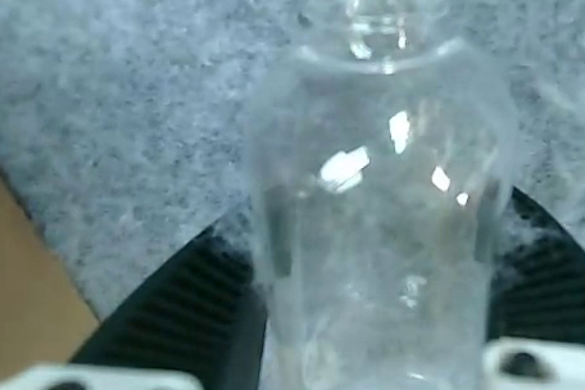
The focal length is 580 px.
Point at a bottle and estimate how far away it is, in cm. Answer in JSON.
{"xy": [381, 123], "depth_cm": 10.9}
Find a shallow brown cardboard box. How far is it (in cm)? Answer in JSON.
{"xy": [5, 309], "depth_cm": 10.3}
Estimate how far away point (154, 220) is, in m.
0.129
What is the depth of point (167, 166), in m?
0.120
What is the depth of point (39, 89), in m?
0.106
